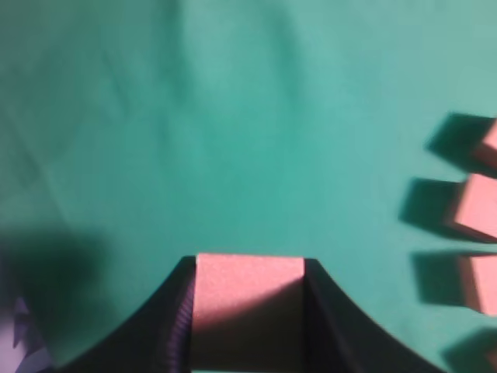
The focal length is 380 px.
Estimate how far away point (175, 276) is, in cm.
10.1
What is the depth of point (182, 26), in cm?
31.6
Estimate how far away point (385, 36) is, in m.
0.279
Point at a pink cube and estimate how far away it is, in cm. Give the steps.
Position in the image: (478, 270)
Endpoints: (477, 256), (477, 311)
Size in the image = 311 - 256 = 55 px
True size ~ 3.1 cm
Depth = focal length * true size / size in the image = 380 * 3.1 / 55 = 21.4 cm
